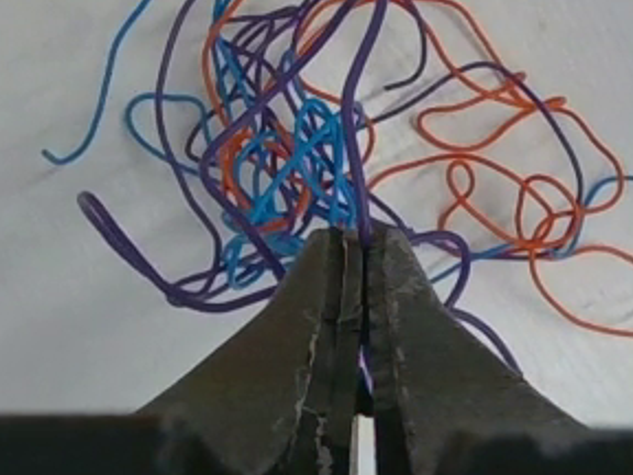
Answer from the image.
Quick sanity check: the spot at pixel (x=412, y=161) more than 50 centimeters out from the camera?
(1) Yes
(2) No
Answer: 2
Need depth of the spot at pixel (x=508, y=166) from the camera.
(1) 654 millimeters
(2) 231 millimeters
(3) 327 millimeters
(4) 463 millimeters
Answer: 3
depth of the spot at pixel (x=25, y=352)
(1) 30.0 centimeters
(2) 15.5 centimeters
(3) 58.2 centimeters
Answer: 1
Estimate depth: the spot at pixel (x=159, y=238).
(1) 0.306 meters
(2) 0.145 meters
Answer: 1
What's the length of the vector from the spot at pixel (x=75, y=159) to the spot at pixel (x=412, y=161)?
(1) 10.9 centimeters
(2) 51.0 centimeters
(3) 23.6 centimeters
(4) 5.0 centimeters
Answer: 1
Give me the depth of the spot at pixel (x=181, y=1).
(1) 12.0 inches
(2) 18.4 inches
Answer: 1
